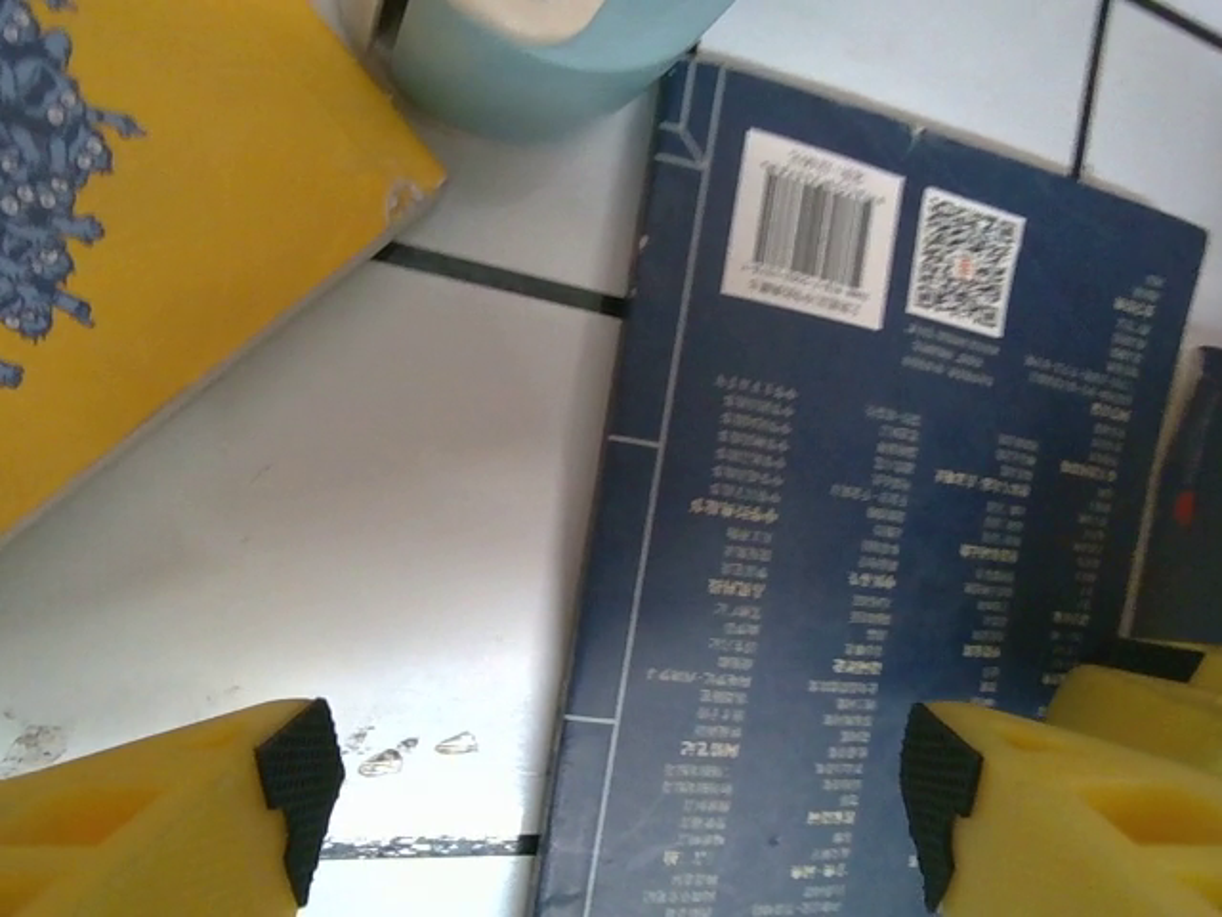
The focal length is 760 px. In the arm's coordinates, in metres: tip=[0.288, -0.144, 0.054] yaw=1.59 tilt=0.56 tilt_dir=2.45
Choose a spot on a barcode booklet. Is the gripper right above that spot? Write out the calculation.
Barcode booklet: at (860, 575)
Where the gripper would land: (523, 642)
Offset right in the picture ≈ 0.069 m
Offset up in the picture ≈ 0.008 m
Picture right, in the arm's axes = (cos(yaw), sin(yaw)) = (cos(1.59), sin(1.59)) = (-0.019, 1.000)
Picture up, in the arm's axes = (-sin(yaw), cos(yaw)) = (-1.000, -0.019)
Move = offset right * picture right + offset up * picture up = 0.069 * (-0.019, 1.000) + 0.008 * (-1.000, -0.019) = (-0.009, 0.069) m
Goal = tip + move = (0.288, -0.144) + (-0.009, 0.069) = (0.279, -0.075) m
Distance to move = sqrt((-0.009)^2 + 0.069^2) = 0.070 m
Lined up (within 0.02 m)? 0.070 >= 0.02, so no
